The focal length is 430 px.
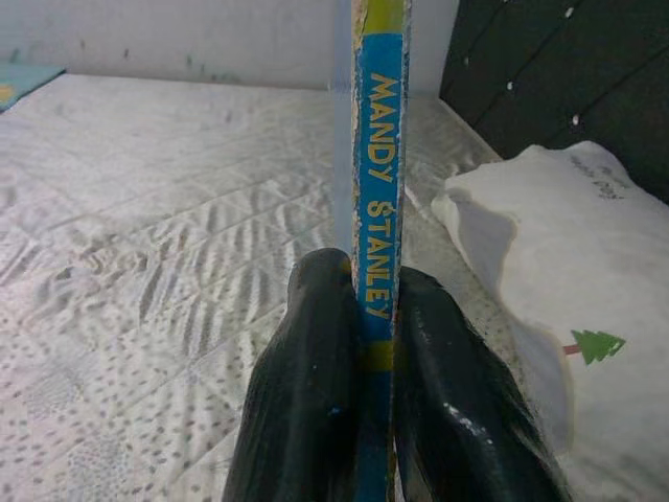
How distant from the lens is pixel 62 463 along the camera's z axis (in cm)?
39.9

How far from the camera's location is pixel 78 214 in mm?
712

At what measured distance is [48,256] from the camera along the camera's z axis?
0.62 metres

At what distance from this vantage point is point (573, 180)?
0.65 m

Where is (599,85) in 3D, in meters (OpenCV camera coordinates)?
(0.481, -0.309, 0.789)

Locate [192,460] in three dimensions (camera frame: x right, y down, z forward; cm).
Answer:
(-14.3, 20.3, 41.3)

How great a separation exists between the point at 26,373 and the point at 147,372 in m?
0.13

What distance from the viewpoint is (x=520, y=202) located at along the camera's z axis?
63.7 centimetres

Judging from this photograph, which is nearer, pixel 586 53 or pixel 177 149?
pixel 586 53

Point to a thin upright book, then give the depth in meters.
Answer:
(375, 189), 0.075 meters

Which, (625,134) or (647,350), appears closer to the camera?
(647,350)

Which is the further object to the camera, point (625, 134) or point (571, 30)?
point (571, 30)

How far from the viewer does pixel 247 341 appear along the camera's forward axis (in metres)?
0.54

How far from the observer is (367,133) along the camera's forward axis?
73mm

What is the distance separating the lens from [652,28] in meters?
0.69

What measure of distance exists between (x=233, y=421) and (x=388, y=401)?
41.6 cm

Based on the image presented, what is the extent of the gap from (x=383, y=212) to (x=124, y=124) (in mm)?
1105

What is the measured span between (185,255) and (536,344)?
50.6 cm
